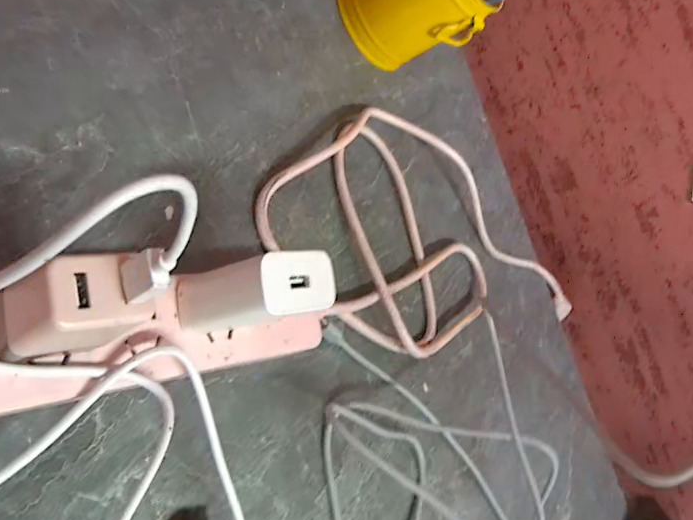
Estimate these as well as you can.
Input: Which sits closer to the camera, pixel (41,339) or pixel (396,355), in this frame?
Output: pixel (41,339)
Input: How far does pixel (533,124) lie from the point of view of this shot, in centimetres? Roughly is fine. Leave out the unit.
Output: 79
Input: Guess how far pixel (569,382) is from the lens. I need it in centimetres. Roughly is fine. Leave out the unit.
Output: 70
Input: What's the range from the camera to pixel (286,333), in centimetres? Roughly is fine. Leave out the unit.
Output: 39
Input: Please report the distance between the lens and pixel (52,259). I need it in centimetres. Roughly is fine. Leave out the unit.
Output: 25
Input: Check whether the distance from the camera to pixel (341,379) exceeds 100 cm.
Output: nope
Input: how far is it pixel (569,382) to pixel (41,339)
I need it in centimetres. Roughly is fine. Leave out the unit.
Output: 56
Input: Roughly how far is pixel (341,379) from pixel (396,355) in the actual scene, in centimetres? Roughly is fine. Leave out the unit.
Output: 6
